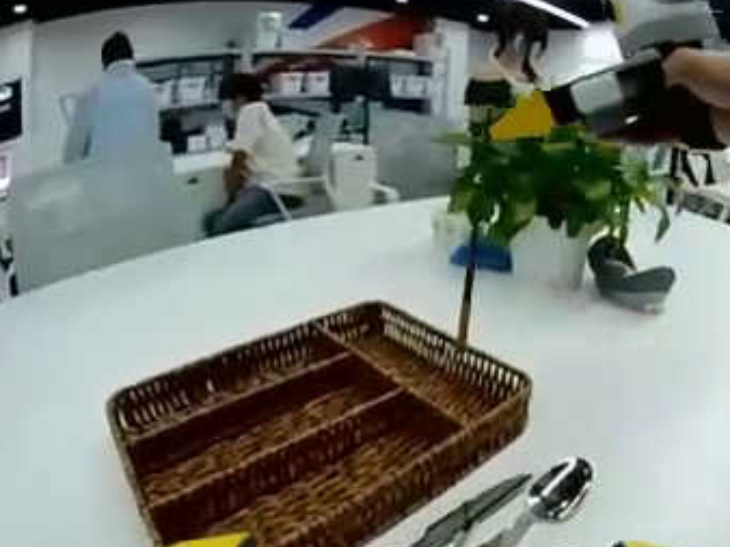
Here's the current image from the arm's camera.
Input: Tell me how far into the scene pixel x=703, y=241 sits, measured from the camera. Give it in mm. Roughly is fine. Use a full sentence.
Output: Pixel x=703, y=241 appears at a camera distance of 1077 mm.
Input: Depth-wise, pixel x=551, y=68 or pixel x=404, y=334: which comes first? Use a full sentence.
Output: Depth-wise, of pixel x=551, y=68 and pixel x=404, y=334, the nearer is pixel x=404, y=334.
Input: From where this photo was taken, how far away is pixel x=445, y=42? Give it in mm. Roughly is fine. Use a full sentence.
Output: As far as I can tell, pixel x=445, y=42 is 5298 mm from the camera.
Input: Find the depth of pixel x=305, y=385. Give it in mm. Roughly is fine. Use a full sentence.
Output: The image puts pixel x=305, y=385 at a depth of 441 mm.
Input: distance between pixel x=445, y=42 and pixel x=551, y=68? Give it in mm. Roughly is fine. Use a full sentence.
Output: The distance from pixel x=445, y=42 to pixel x=551, y=68 is 1417 mm.
Input: I want to know how far pixel x=158, y=470 is from pixel x=703, y=241. Give it in mm. Roughly is fine. Use a full sentence.
Output: As the crow flies, pixel x=158, y=470 to pixel x=703, y=241 is 1412 mm.
Input: Find the distance between pixel x=158, y=470 and the camera. Give it in mm. Roughly is fine. Use a full sentence.
Output: Pixel x=158, y=470 appears at a camera distance of 356 mm.
